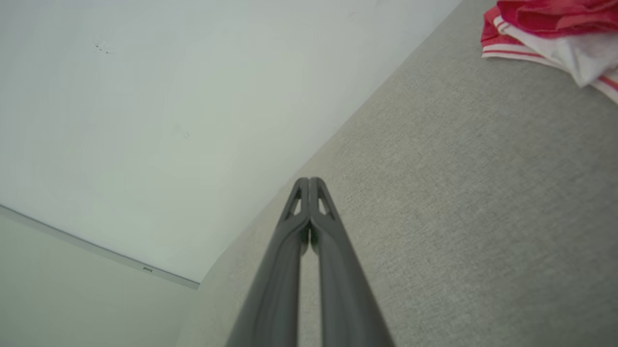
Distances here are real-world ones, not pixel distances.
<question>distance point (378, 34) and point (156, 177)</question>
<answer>0.752 m</answer>
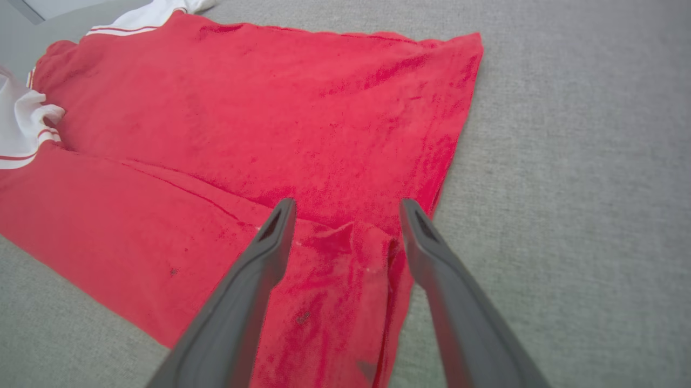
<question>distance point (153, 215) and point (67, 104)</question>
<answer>0.203 m</answer>
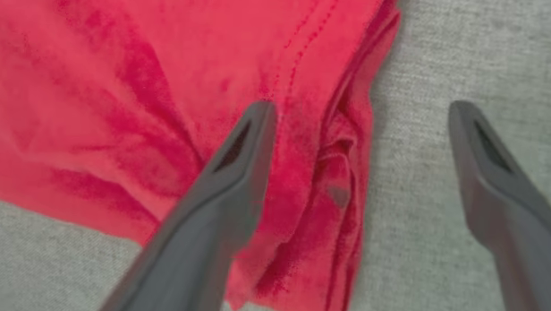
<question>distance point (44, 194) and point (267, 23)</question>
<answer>0.113 m</answer>
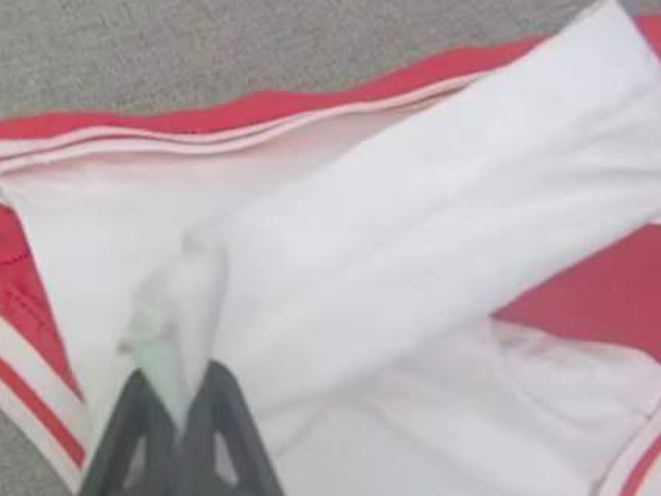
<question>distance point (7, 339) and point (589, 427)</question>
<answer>0.147 m</answer>
